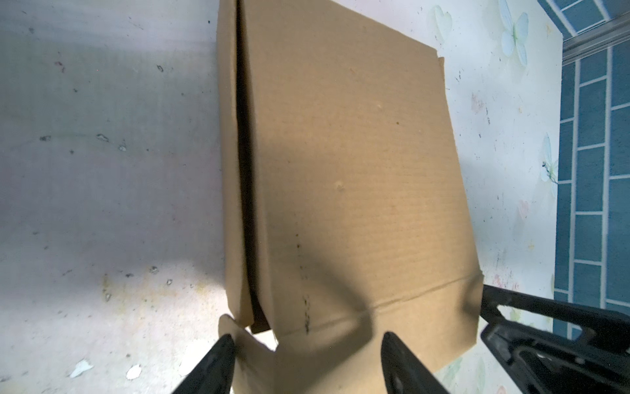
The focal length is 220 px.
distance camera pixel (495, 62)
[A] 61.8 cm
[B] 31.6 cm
B
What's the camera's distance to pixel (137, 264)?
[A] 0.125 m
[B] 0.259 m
A
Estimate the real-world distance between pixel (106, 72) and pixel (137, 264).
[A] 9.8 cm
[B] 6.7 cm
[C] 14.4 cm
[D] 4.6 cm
A
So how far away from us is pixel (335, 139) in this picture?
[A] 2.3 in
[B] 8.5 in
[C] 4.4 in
C
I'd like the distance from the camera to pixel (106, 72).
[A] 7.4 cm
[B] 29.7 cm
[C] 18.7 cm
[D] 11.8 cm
D
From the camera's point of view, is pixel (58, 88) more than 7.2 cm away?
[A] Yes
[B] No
A
